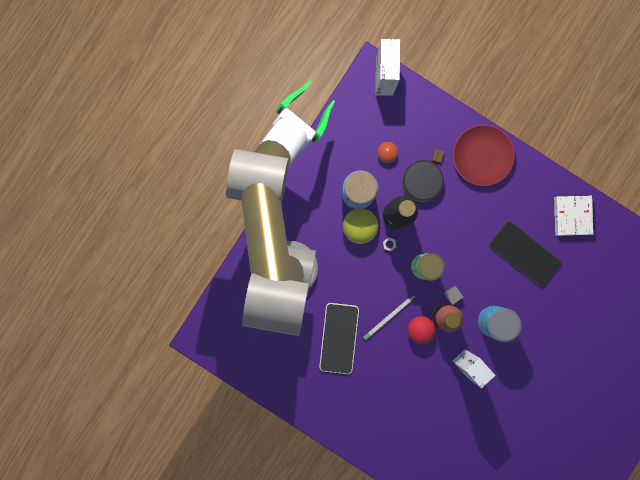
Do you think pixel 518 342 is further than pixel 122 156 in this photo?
No

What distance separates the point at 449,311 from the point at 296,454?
99.5 centimetres

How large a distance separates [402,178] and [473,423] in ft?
1.747

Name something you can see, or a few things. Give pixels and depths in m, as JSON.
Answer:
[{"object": "can", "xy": [428, 266], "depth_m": 1.771}, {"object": "jar", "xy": [359, 189], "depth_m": 1.772}]

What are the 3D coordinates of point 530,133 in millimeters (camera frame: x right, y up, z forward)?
(610, 309, 2632)

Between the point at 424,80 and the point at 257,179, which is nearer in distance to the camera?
the point at 257,179

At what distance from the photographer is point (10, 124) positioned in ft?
8.641

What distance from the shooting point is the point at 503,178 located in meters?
1.884

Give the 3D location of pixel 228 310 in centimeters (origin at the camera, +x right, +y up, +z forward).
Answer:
(-19.2, -14.8, 190.3)

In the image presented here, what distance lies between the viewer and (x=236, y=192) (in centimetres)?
154.5

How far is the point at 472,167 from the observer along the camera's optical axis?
6.252 ft

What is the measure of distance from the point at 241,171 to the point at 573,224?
750mm

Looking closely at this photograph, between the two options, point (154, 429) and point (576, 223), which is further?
point (154, 429)

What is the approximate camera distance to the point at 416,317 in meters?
1.869

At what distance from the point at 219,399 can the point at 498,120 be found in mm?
1140

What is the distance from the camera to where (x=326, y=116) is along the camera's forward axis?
5.687 ft

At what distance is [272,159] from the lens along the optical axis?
1548 mm

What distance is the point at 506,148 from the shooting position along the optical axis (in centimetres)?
189.7
